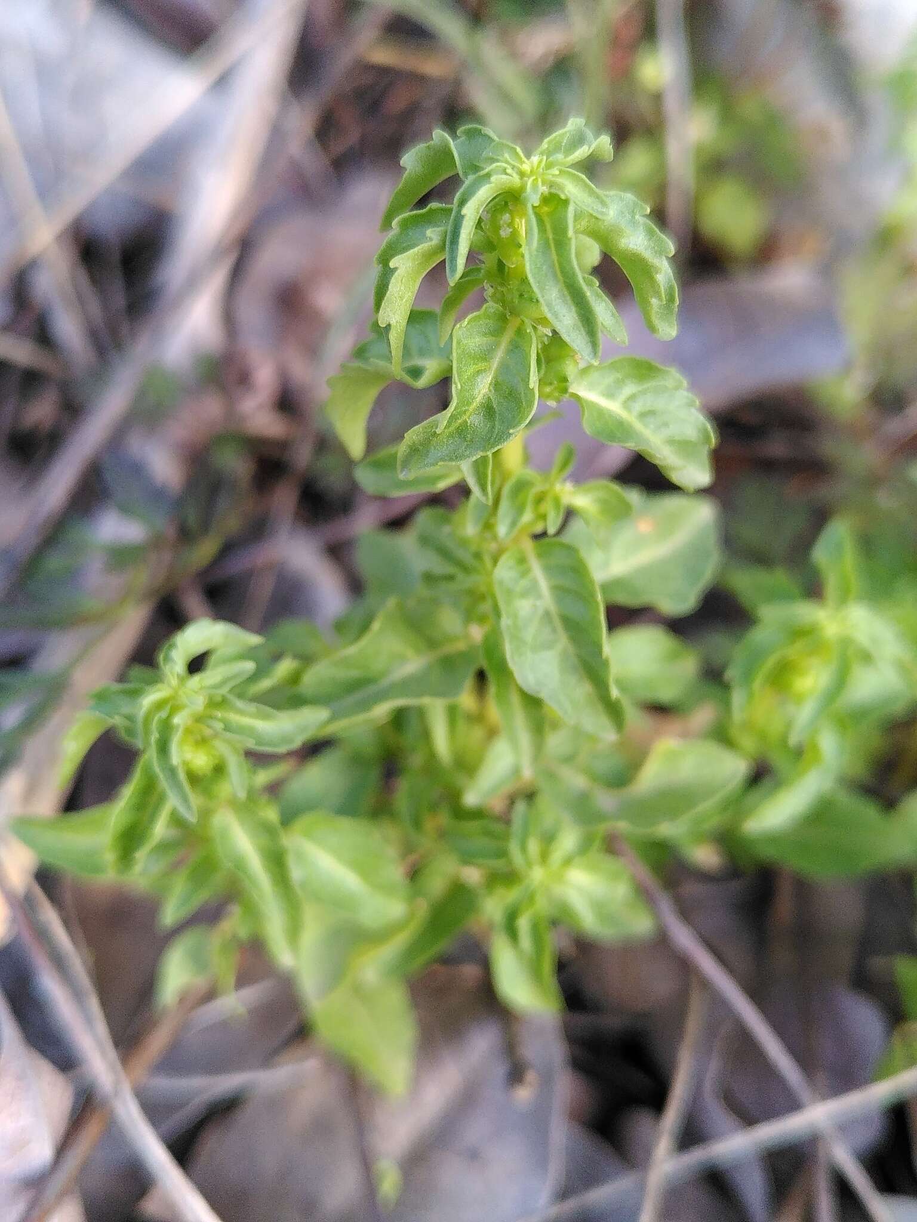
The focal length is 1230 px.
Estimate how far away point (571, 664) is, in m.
0.143
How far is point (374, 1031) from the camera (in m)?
0.194
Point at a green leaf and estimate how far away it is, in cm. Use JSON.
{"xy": [557, 632], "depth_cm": 14.3}
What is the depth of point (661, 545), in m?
0.184
